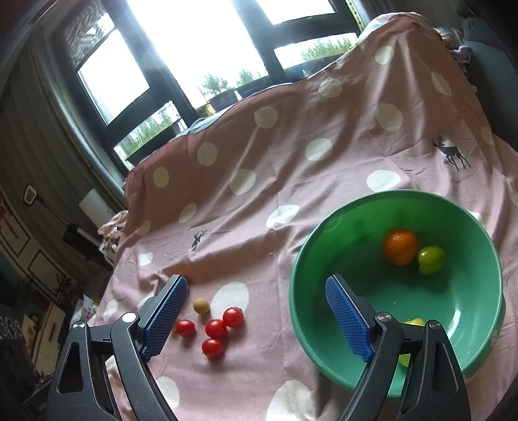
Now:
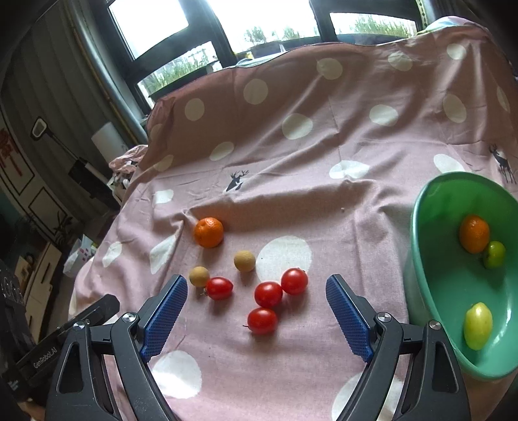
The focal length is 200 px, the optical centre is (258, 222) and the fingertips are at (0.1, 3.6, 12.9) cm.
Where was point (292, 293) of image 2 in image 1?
[232, 326]
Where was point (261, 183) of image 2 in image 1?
[212, 242]
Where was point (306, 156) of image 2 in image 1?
[249, 210]
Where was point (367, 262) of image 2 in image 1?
[284, 296]
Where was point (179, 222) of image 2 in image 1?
[155, 281]
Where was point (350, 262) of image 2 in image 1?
[274, 297]
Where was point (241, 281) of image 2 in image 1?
[201, 321]
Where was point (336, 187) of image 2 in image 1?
[263, 237]
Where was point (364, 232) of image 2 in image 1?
[282, 271]
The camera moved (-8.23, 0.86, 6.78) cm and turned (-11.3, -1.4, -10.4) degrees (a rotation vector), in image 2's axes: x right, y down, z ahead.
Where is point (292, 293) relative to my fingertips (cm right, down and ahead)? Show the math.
Same point in image 1: (232, 326)
Lens distortion: too large to triangulate
Depth: about 19.0 cm
Right of the camera: about 3.5 cm
Down from the camera: about 7.2 cm
From the fingertips = (right, down, depth) - fingertips = (3.5, 7.2, 19.0) - (0.1, 3.6, 12.9) = (3.4, 3.6, 6.1) cm
Between the fingers? no
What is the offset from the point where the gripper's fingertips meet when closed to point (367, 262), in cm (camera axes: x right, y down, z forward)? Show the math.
Same point in image 1: (284, 296)
Lens distortion: too large to triangulate
Depth: about 17.2 cm
Right of the camera: about 10.7 cm
Down from the camera: about 3.9 cm
From the fingertips = (right, down, depth) - fingertips = (10.7, 3.9, 17.2) - (0.1, 3.6, 12.9) = (10.6, 0.3, 4.3) cm
Between the fingers? no
